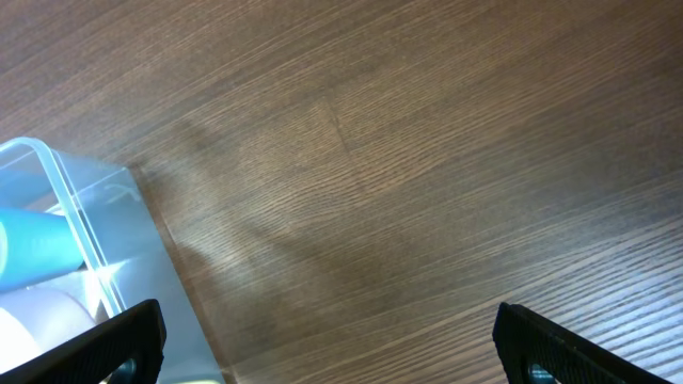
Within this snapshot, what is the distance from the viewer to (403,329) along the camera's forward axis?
0.298 m

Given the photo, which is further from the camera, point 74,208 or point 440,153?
point 440,153

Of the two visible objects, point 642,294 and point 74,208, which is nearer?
point 74,208

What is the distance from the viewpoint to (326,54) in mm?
313

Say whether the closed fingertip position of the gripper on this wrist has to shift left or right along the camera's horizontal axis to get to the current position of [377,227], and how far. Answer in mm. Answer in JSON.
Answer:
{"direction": "right", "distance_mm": 34}

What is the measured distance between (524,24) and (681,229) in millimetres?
207

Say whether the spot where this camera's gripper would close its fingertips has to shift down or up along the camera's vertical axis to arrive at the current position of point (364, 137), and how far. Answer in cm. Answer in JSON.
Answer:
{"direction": "up", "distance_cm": 8.2}

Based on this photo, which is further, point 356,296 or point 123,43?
point 123,43

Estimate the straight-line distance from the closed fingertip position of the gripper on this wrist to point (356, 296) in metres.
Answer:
0.218

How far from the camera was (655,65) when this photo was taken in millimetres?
277

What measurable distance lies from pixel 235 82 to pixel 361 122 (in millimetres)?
125

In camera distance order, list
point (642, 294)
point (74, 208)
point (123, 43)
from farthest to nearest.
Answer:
point (123, 43) > point (642, 294) > point (74, 208)

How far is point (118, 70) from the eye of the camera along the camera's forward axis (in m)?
0.342

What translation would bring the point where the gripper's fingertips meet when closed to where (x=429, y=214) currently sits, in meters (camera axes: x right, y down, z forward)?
(0.079, -0.014, 0.203)

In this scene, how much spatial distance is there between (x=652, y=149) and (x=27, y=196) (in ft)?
1.793

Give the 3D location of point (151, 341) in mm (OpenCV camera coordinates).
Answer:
(-48, 39, 87)

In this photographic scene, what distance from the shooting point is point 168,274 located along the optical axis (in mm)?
315

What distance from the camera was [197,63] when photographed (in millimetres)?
330

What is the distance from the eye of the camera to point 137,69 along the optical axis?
1.112ft

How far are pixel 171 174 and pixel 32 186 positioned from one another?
115mm

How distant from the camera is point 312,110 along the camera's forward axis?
0.314 m

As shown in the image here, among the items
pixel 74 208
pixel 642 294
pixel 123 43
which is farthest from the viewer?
pixel 123 43

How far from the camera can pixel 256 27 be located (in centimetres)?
32.3

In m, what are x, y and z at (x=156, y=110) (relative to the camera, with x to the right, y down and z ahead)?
(-0.177, -0.078, 0.335)

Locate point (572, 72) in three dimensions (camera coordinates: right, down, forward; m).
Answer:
(0.195, -0.099, 0.285)

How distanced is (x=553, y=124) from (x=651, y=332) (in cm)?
18.2

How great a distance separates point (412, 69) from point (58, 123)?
1.167ft
